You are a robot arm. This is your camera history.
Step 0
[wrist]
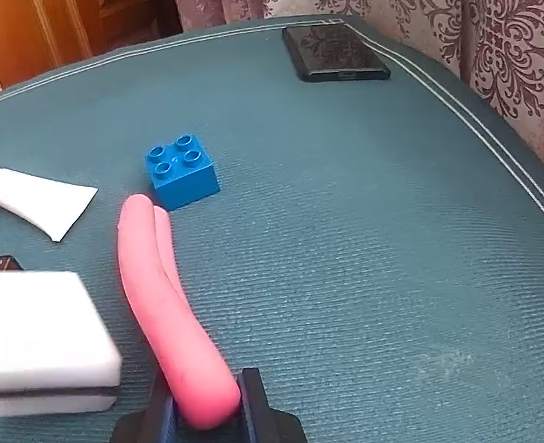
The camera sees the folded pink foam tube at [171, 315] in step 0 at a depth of 11.3 cm.
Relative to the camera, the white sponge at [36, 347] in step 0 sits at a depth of 10.3 cm.
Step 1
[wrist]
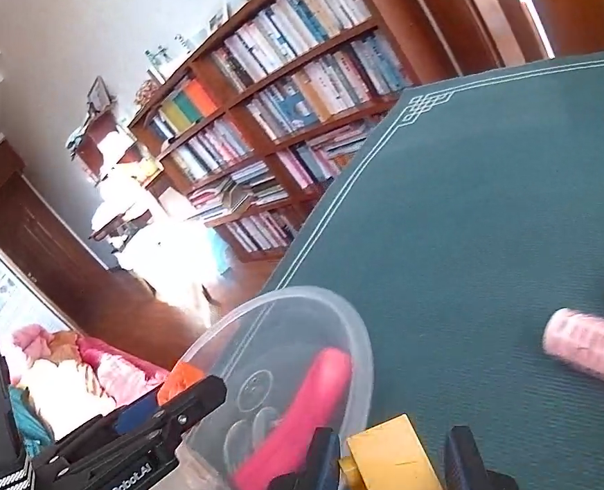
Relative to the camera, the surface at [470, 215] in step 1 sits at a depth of 31.0 cm.
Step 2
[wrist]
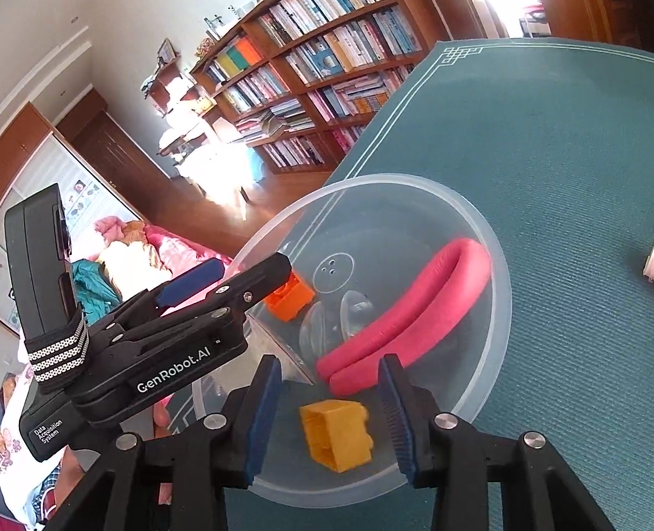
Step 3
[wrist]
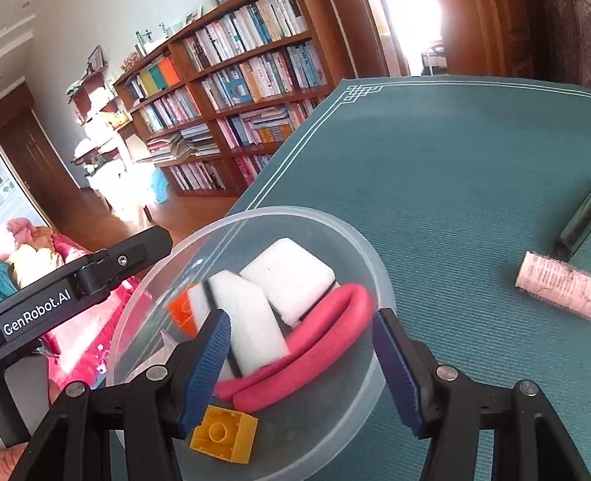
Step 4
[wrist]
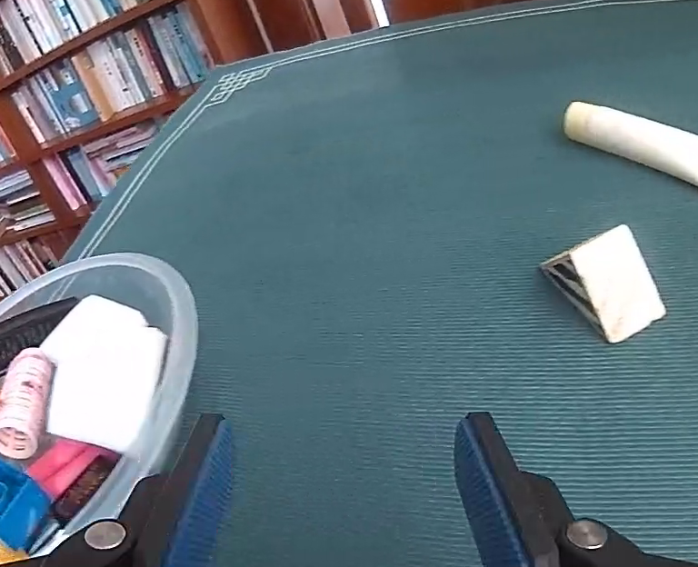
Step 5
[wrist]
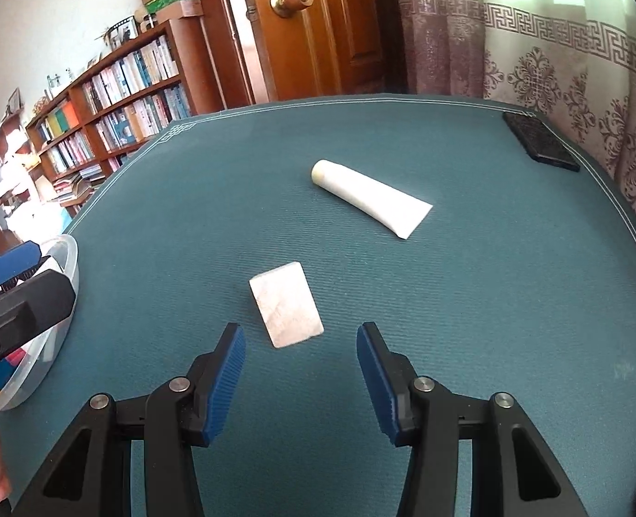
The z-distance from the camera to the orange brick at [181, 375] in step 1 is 25.7 cm.
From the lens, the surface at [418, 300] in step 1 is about 27.8 cm away.
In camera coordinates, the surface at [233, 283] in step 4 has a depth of 31.7 cm.
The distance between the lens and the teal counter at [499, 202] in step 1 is 29.8 cm.
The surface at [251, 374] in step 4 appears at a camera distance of 25.8 cm.
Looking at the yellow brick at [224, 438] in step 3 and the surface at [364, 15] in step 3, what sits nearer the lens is the yellow brick at [224, 438] in step 3.
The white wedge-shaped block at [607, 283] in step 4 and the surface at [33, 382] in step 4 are 28.3 cm apart.
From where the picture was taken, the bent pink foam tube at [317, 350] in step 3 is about 16.3 cm away.
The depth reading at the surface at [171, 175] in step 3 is 215.6 cm.
